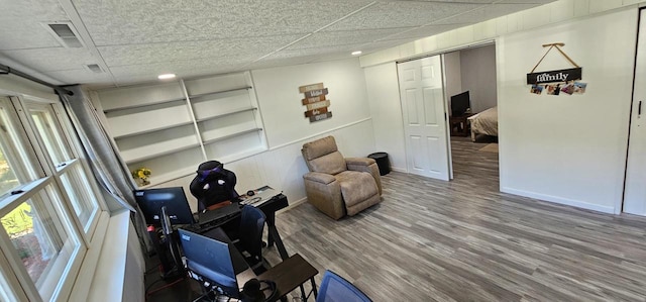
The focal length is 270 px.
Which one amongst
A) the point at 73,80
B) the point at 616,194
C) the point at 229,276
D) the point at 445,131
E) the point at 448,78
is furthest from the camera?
the point at 448,78

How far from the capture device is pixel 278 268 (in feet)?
5.57

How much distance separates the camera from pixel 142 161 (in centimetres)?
334

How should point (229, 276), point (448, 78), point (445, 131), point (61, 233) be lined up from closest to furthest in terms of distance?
1. point (229, 276)
2. point (61, 233)
3. point (445, 131)
4. point (448, 78)

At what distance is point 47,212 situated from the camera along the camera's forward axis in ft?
5.25

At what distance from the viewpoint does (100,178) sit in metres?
2.57

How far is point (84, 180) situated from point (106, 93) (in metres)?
1.17

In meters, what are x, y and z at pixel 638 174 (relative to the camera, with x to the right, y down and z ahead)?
(3.00, 0.22, 2.55)

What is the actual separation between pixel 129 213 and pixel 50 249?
1.19 metres

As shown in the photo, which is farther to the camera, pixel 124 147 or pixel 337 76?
pixel 337 76

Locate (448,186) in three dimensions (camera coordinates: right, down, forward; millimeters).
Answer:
(1902, 535, 4070)

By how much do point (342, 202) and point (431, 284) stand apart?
1.52 m

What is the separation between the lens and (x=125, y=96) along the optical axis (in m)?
3.17

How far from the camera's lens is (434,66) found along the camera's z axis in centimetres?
393

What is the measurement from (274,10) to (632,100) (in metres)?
3.30

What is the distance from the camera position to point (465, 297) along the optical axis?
209 centimetres

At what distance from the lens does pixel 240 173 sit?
3869mm

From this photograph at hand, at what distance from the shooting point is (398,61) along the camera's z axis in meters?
4.34

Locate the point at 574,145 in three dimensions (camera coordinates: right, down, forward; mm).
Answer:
(2695, -54, 2877)

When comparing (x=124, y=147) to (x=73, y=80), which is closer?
(x=73, y=80)

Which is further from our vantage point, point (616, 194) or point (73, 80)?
point (616, 194)

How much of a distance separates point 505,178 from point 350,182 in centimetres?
203

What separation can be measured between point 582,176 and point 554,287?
1.54 metres
